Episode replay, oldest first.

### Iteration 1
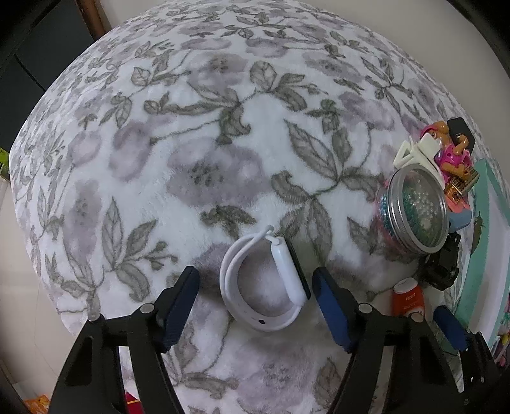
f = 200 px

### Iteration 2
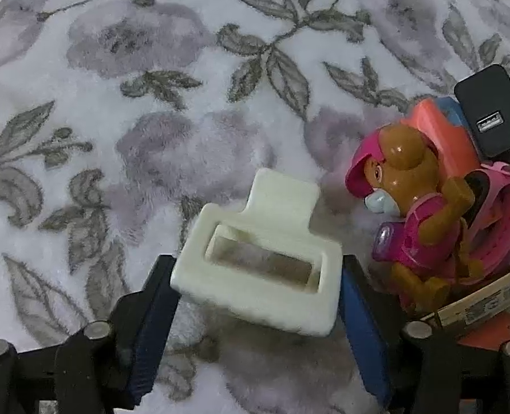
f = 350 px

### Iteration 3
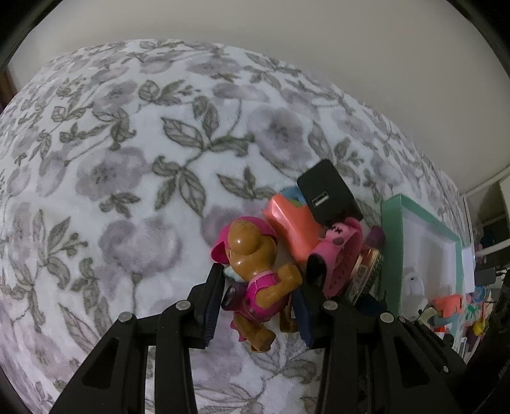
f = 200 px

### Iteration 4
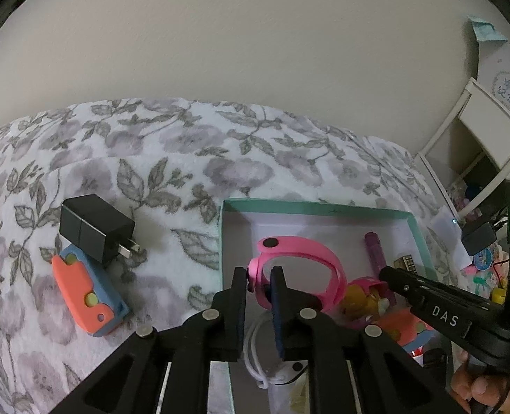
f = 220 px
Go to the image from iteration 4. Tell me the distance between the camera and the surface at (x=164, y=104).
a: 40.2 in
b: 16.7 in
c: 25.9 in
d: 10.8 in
d
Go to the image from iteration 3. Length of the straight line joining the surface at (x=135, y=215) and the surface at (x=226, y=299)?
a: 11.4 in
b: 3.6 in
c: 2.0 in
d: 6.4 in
b
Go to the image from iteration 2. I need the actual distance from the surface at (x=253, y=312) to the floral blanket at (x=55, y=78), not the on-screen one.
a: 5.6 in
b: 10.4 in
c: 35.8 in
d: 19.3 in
a
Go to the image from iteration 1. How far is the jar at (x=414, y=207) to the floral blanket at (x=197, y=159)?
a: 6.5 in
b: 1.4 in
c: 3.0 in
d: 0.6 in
a
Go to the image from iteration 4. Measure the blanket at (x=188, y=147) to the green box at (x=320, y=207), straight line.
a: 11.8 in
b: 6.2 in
b
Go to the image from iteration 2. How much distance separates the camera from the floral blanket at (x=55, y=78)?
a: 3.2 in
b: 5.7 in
b
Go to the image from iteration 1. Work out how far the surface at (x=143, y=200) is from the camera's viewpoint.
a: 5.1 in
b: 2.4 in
a
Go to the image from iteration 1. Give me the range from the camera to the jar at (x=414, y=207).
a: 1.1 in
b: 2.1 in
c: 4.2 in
c
